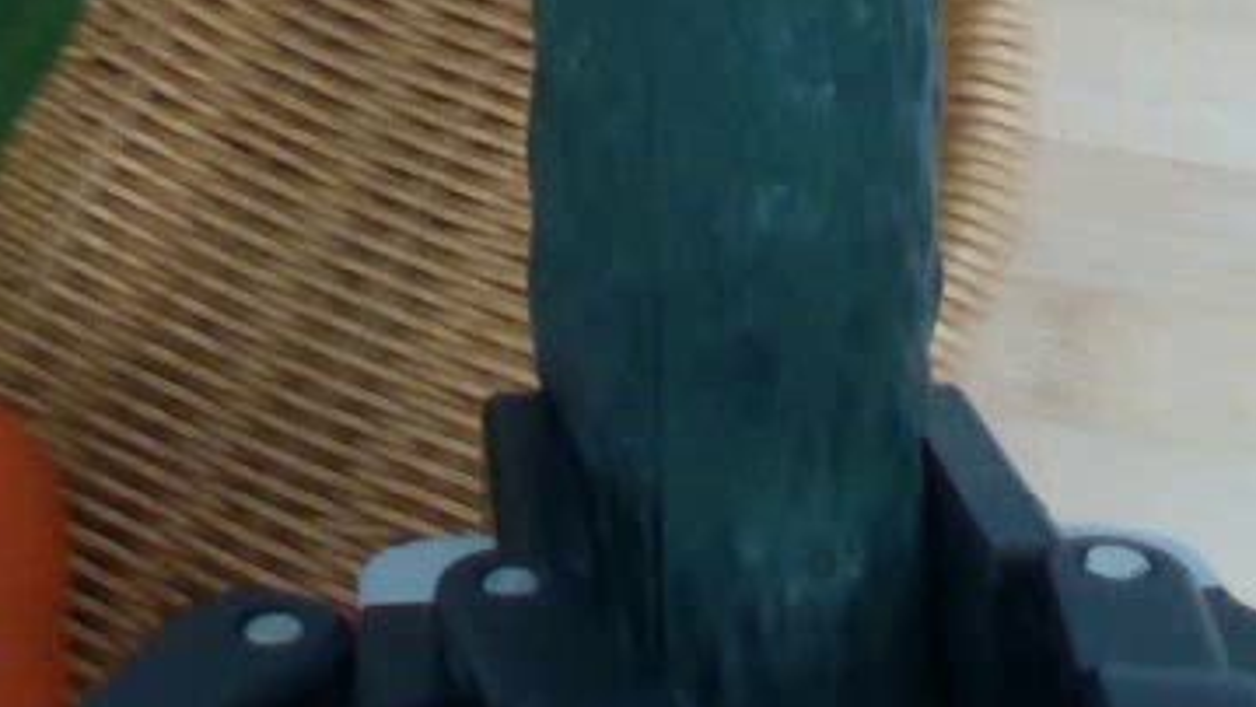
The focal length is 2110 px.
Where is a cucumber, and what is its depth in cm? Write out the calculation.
Pixel: (732, 131)
Endpoints: (533, 131), (935, 131)
Size in pixels = 935 - 533 = 402 px
Actual size ≈ 3.3 cm
Distance from the camera = focal length * actual size / size in pixels = 2110 * 3.3 / 402 = 17.3 cm
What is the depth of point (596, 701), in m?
0.125
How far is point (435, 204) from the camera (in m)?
0.374
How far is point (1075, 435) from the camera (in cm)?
34.9
